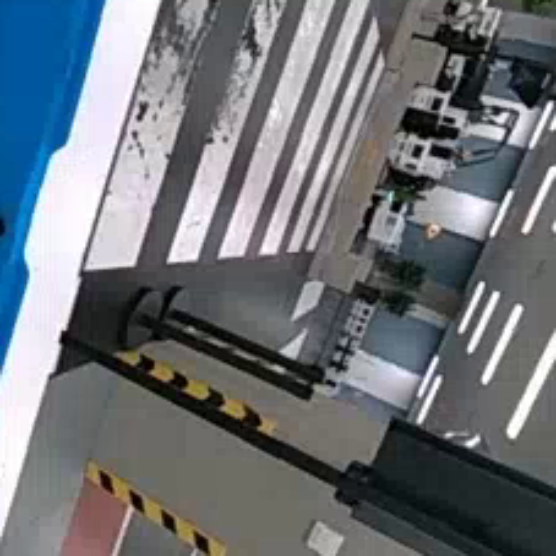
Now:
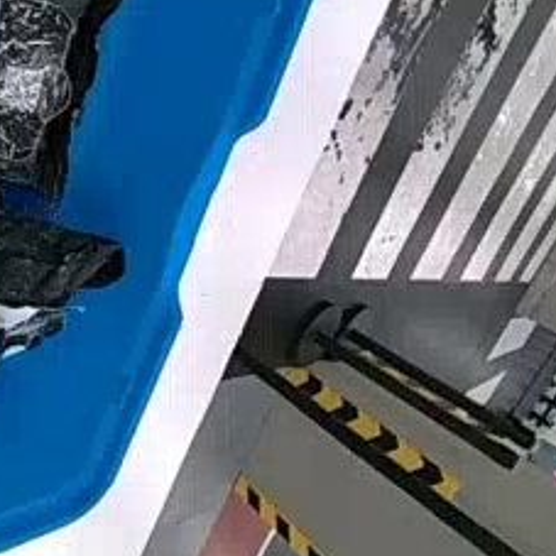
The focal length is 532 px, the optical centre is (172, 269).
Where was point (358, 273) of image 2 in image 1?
[172, 257]
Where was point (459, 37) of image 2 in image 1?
[229, 47]
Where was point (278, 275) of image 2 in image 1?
[99, 267]
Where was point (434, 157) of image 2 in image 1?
[224, 149]
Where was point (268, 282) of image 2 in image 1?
[88, 275]
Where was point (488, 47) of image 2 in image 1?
[253, 54]
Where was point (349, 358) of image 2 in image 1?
[175, 335]
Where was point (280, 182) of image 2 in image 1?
[85, 180]
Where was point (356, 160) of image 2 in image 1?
[157, 156]
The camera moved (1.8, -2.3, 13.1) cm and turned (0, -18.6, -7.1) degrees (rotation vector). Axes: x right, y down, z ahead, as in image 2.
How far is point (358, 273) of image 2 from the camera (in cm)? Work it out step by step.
In image 1: (172, 257)
Lens distortion: small
Corrected for the turn = (172, 257) rotated by (0, 18.6, 7.1) degrees = (352, 268)
Disparity in x = 352 - 358 = -6 px, too small to triangulate
Estimated depth ≈ 245.5 cm
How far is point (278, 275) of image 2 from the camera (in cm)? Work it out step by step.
In image 1: (99, 267)
Lens distortion: small
Corrected for the turn = (99, 267) rotated by (0, 18.6, 7.1) degrees = (274, 269)
Disparity in y = 269 - 275 = -6 px, too small to triangulate
Estimated depth ≈ 197.7 cm
